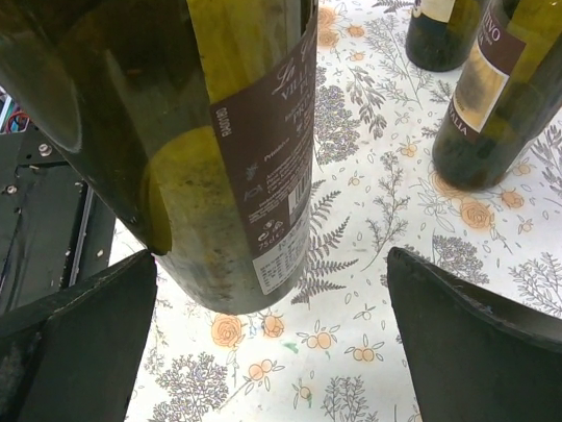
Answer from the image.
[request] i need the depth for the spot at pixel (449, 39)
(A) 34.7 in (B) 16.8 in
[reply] (B)
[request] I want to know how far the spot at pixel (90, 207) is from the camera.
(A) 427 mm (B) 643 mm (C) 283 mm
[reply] (A)
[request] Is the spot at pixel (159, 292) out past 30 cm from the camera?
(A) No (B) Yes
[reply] (B)
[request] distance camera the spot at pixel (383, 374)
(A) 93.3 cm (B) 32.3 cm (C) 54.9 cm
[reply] (B)
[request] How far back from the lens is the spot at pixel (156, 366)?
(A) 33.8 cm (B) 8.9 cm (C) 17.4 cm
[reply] (A)
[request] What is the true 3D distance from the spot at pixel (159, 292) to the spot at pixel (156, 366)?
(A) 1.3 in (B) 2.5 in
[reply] (B)
